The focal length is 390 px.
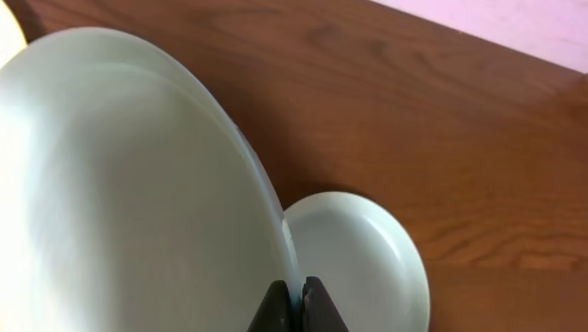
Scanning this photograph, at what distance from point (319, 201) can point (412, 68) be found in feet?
0.848

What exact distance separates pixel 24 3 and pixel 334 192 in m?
0.339

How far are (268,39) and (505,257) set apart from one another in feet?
1.279

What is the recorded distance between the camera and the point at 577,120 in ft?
2.174

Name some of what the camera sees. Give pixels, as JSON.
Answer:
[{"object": "mint plate", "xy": [98, 217]}]

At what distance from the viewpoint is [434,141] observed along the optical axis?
500mm

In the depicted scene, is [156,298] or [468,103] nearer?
[156,298]

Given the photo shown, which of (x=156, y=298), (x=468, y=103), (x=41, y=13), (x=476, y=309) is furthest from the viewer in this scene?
(x=468, y=103)

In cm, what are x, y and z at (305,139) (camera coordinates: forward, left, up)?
(41.9, -1.2, 2.8)

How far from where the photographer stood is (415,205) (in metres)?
0.451

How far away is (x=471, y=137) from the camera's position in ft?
1.748

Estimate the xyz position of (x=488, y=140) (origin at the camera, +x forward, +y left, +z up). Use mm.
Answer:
(546, -270, 35)

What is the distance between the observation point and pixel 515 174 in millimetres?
546

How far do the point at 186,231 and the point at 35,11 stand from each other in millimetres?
335

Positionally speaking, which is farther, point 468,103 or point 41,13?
point 468,103

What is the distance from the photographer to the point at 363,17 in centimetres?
52.2

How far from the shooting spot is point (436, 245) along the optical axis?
44.5 cm

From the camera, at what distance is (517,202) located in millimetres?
527
